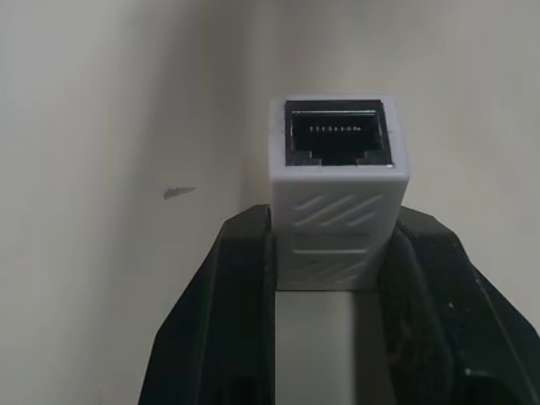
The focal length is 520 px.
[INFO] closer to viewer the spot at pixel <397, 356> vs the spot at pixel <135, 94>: the spot at pixel <397, 356>
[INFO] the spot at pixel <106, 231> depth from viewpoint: 4.4 in
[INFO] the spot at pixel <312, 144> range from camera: 3.2 in
